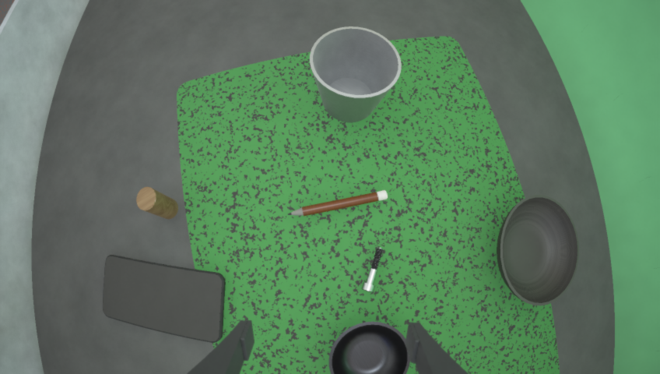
Q1. I want to know how far the pen located at <340, 203> is from the camera. (Unit: inches) A rough figure will do.
A1. 12 in

Q2. I want to know how far the phone located at <164, 298> is from the camera. (Unit: inches) A rough figure will do.
A2. 11 in

Q3. I want to know how far the bowl located at <370, 351> is from the camera. (Unit: inches) A rough figure will do.
A3. 11 in

Q4. I want to know how far the cylinder located at <156, 203> is from the camera. (Unit: inches) A rough figure will do.
A4. 10 in

Q5. I want to know how far the cup located at <353, 71> is from the camera. (Unit: inches) A rough figure will do.
A5. 14 in

Q6. I want to know how far the bolt located at <373, 271> is from the camera. (Unit: inches) A rough figure will do.
A6. 12 in

Q7. what is distance between the pen located at <340, 203> and pixel <225, 71>
(Unit: inches) A rough figure will do.
A7. 9 in

Q8. How far is pixel <335, 321> from me, looking through this camera in inches? A rough figure will do.
A8. 12 in

